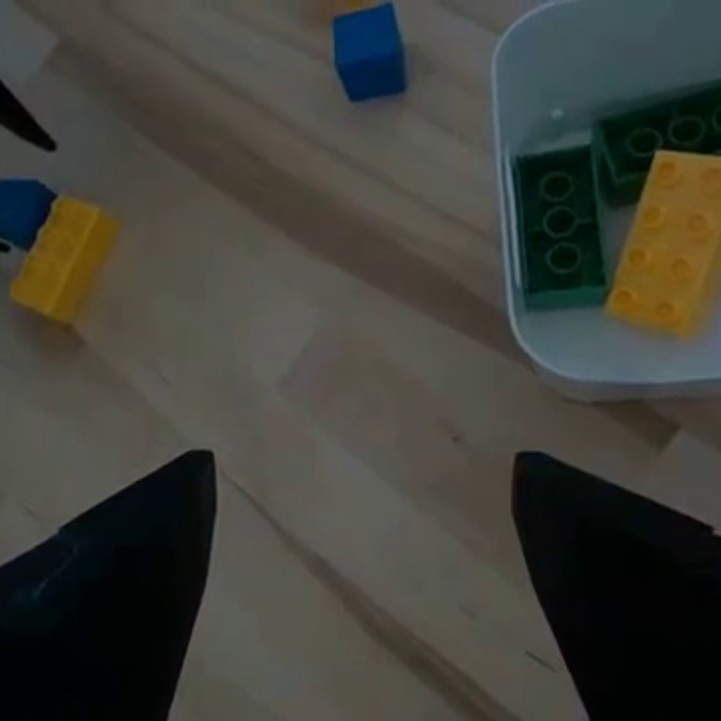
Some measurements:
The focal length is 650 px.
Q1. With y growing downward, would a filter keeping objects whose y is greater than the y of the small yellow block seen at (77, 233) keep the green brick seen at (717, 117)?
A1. No

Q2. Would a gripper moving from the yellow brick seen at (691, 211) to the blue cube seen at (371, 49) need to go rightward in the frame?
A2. No

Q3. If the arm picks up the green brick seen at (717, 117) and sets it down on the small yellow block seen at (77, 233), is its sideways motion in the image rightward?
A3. No

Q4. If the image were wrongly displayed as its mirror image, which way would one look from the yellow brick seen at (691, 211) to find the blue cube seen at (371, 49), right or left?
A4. Right

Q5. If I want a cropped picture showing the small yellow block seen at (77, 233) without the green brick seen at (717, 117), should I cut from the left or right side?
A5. Right

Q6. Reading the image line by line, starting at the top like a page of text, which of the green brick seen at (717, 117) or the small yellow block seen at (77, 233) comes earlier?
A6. The green brick

